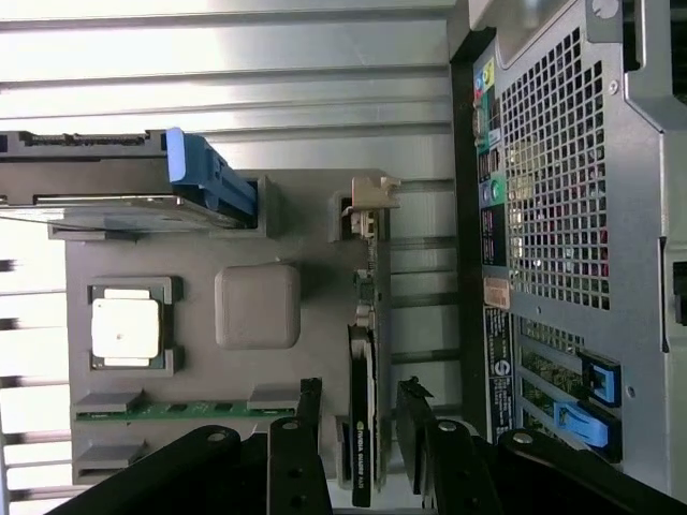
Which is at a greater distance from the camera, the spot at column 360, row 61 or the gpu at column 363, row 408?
The spot at column 360, row 61

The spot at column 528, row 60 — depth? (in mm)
Approximately 204 mm

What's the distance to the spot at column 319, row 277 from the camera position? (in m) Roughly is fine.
Approximately 0.29 m

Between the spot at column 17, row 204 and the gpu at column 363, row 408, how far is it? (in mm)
Approximately 168 mm

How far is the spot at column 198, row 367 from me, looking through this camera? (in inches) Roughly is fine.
Approximately 11 in

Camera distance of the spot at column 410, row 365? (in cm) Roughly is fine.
Approximately 30 cm

